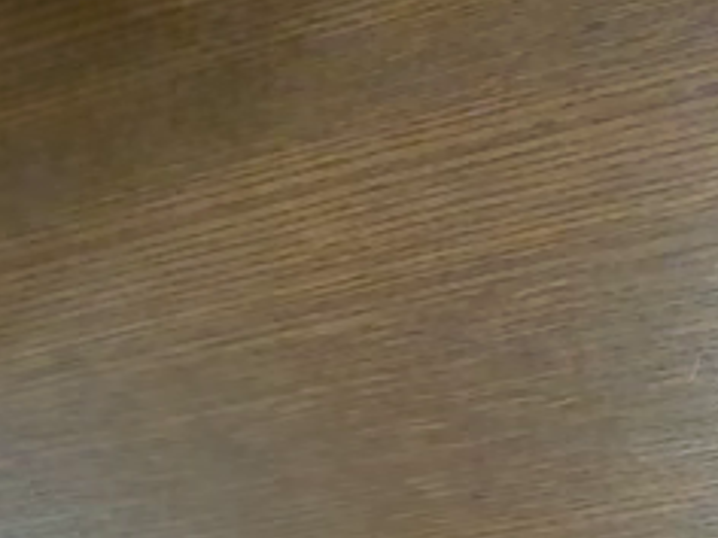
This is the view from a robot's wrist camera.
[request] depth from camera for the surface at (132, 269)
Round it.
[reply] 24 cm
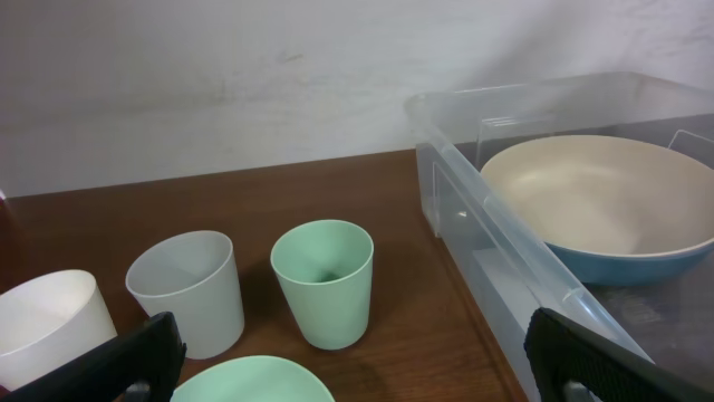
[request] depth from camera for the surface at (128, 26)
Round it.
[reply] 51 cm
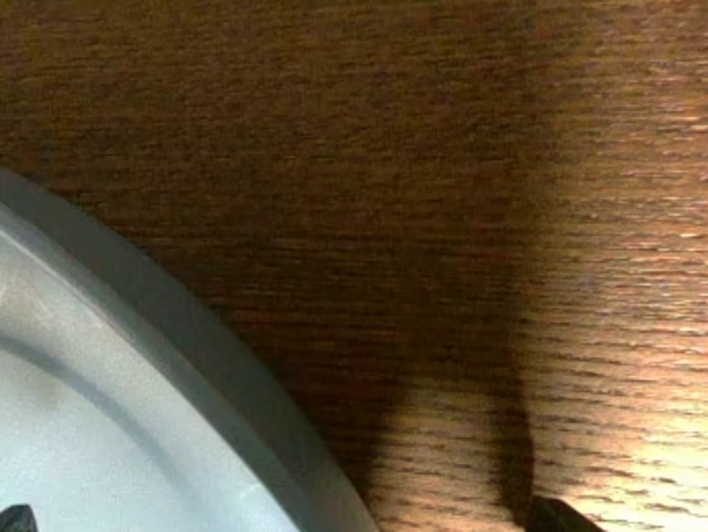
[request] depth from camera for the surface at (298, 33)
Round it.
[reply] 10 cm
